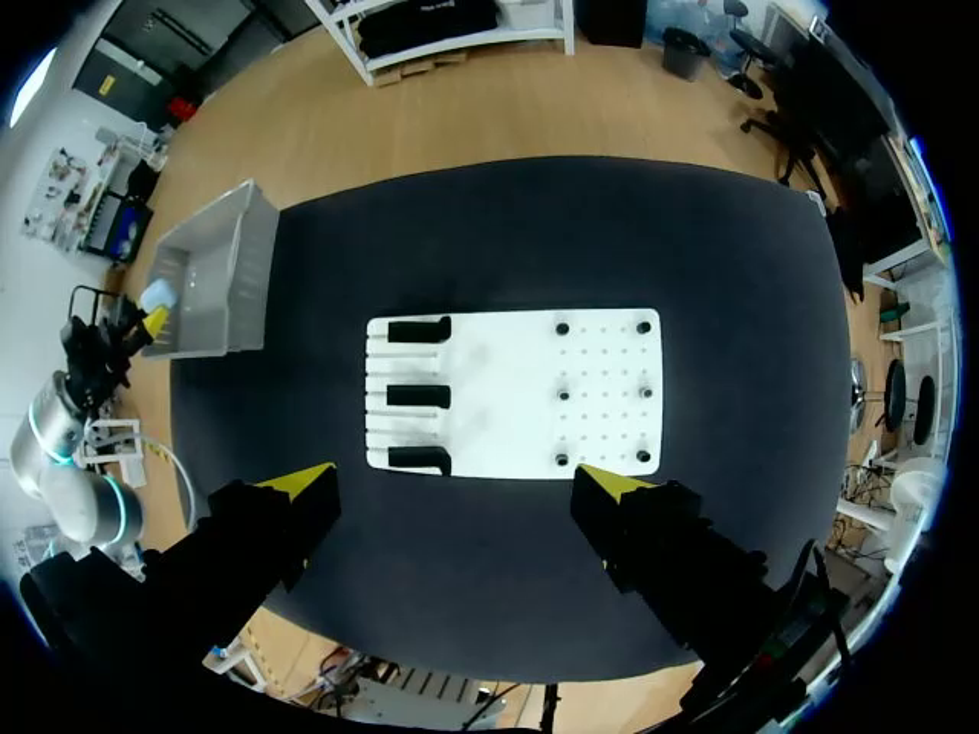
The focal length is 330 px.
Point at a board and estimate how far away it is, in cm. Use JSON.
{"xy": [520, 392], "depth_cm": 29.6}
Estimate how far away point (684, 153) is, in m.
0.955
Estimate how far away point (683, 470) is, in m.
0.259
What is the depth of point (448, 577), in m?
0.300
